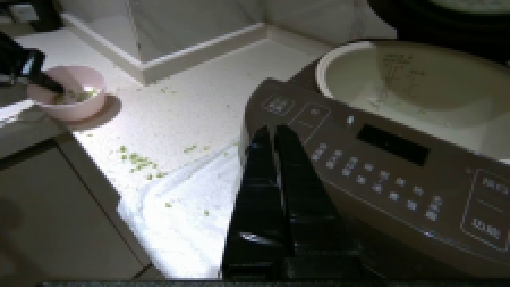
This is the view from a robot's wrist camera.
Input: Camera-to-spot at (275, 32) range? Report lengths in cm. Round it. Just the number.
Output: 78
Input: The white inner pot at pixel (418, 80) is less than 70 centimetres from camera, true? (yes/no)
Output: Yes.
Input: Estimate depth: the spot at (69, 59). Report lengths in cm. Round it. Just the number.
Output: 66
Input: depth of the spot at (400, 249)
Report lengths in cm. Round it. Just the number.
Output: 14
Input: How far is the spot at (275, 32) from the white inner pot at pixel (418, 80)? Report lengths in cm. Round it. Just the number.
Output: 50
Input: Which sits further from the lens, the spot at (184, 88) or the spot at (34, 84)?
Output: spot at (184, 88)
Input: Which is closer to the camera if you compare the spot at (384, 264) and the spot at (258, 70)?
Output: spot at (384, 264)
